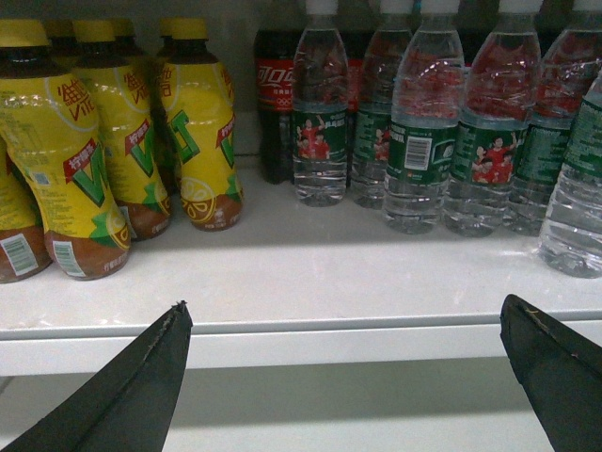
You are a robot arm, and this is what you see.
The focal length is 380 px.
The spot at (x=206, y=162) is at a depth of 36.8 cm.
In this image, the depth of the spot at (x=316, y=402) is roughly 51.2 cm.
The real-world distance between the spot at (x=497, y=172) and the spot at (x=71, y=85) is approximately 36.4 cm.
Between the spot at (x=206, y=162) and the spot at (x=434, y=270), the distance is 24.1 cm.
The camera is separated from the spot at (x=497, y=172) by 35.8 cm.
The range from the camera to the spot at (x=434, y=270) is 35.3 cm.
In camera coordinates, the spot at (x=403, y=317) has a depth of 30.0 cm.
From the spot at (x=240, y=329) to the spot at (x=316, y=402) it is 27.3 cm.
